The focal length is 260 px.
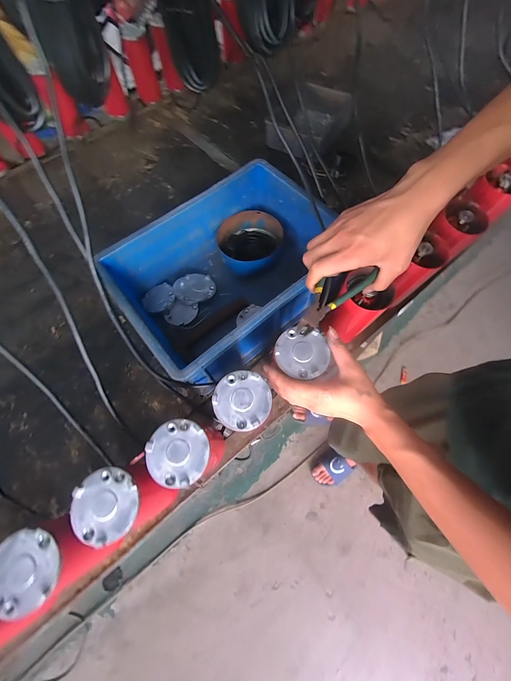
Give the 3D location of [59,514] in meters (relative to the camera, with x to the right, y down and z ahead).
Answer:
(-0.335, 0.298, 0.448)

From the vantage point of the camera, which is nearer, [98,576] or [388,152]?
[98,576]

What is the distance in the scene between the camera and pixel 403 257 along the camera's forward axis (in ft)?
0.96

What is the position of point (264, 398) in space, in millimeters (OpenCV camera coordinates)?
(12, 75, 338)

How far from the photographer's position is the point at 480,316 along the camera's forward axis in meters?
1.49

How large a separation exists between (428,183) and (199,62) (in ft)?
1.17

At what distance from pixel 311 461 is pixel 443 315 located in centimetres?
111.2

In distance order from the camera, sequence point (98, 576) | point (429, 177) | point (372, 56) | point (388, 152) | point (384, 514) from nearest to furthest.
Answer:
1. point (429, 177)
2. point (98, 576)
3. point (384, 514)
4. point (388, 152)
5. point (372, 56)

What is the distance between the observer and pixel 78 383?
53.5 centimetres

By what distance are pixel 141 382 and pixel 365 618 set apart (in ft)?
4.08

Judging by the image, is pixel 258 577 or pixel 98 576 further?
pixel 258 577

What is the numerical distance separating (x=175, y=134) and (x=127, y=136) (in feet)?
0.53

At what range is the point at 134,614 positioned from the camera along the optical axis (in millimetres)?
1022

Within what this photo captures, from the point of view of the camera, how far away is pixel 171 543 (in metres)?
1.10

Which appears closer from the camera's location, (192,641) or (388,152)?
(388,152)

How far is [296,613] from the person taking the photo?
3.297 ft

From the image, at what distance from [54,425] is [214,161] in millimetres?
804

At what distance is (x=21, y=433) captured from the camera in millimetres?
501

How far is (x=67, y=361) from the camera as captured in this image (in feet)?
1.84

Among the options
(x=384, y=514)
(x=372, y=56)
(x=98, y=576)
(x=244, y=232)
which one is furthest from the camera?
(x=372, y=56)

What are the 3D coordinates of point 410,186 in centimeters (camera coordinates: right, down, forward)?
(16.2, -16.1, 27.3)

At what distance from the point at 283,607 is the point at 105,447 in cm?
106.6

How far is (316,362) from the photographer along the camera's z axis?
1.157 ft
